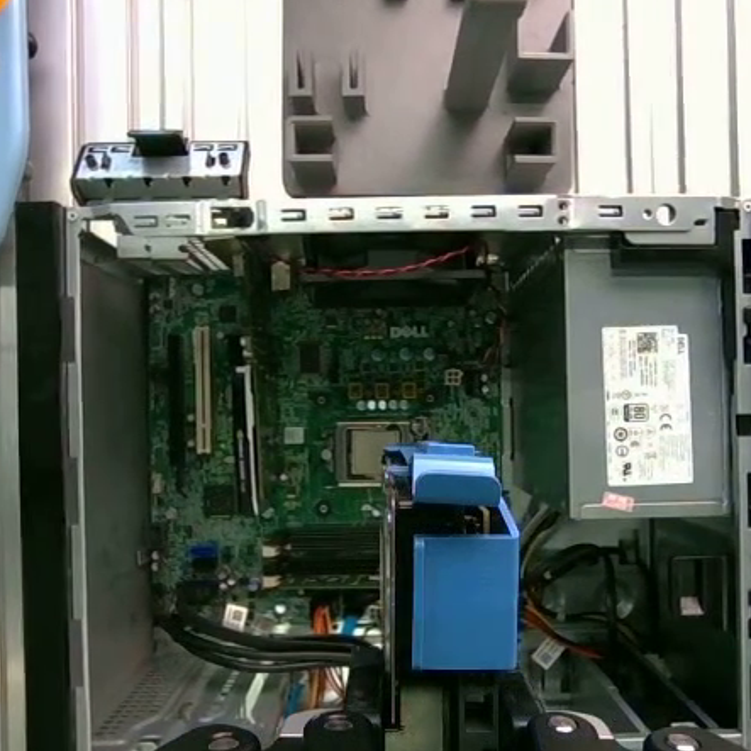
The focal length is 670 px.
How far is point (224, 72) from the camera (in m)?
0.481
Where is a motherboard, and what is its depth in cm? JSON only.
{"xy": [287, 372], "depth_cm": 46.3}
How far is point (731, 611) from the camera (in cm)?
32.2
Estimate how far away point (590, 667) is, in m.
0.421
